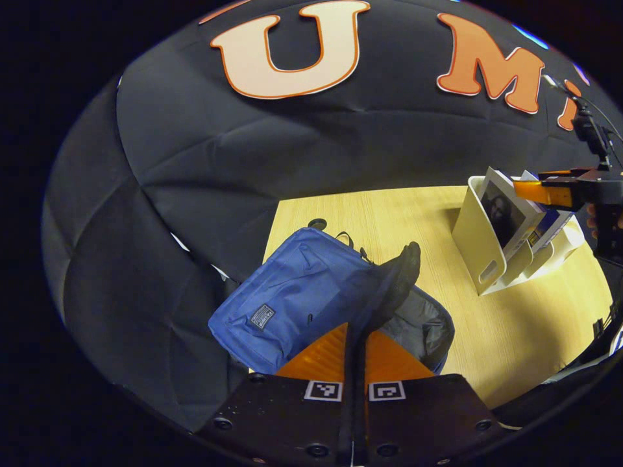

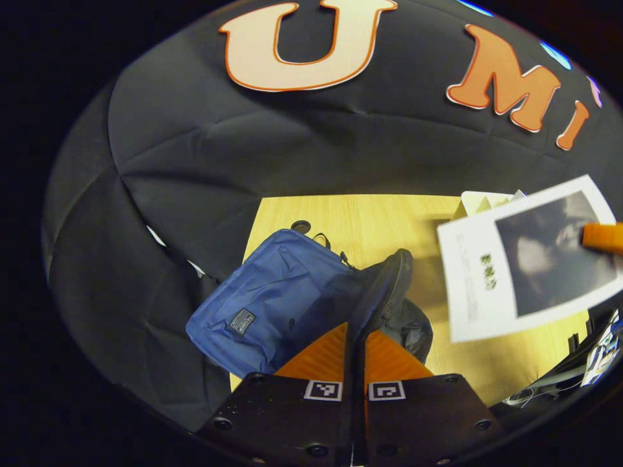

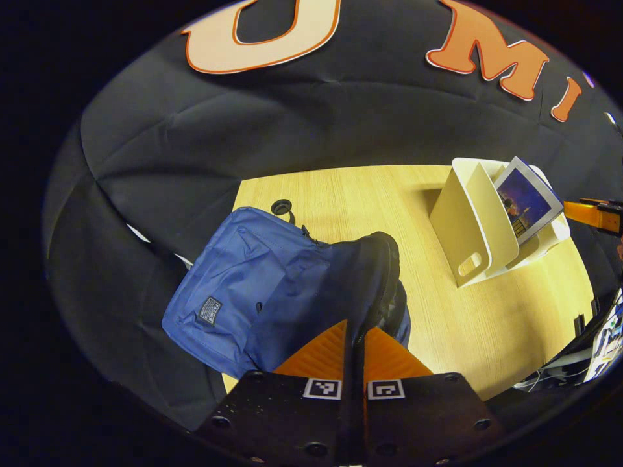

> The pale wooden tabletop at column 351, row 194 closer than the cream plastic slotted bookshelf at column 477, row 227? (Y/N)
N.
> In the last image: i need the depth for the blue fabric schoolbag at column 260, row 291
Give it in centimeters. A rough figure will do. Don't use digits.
Thirty-one centimetres.
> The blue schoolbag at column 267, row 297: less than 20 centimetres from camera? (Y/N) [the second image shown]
N.
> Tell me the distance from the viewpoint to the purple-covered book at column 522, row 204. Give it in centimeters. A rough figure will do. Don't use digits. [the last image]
Twenty-five centimetres.
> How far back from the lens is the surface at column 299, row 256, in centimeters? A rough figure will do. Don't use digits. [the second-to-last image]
Thirty-eight centimetres.
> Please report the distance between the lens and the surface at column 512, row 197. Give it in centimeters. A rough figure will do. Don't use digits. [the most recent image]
Twenty-eight centimetres.
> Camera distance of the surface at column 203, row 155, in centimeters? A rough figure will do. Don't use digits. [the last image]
Forty-five centimetres.
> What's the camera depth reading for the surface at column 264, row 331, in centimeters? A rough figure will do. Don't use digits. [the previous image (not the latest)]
Twenty-nine centimetres.
